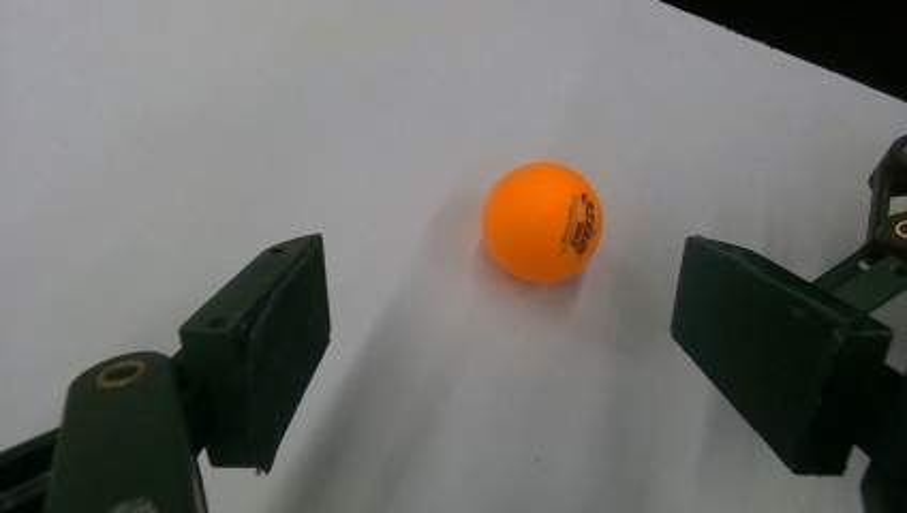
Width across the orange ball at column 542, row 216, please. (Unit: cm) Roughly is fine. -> about 4 cm
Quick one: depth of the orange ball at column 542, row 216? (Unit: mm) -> about 140 mm
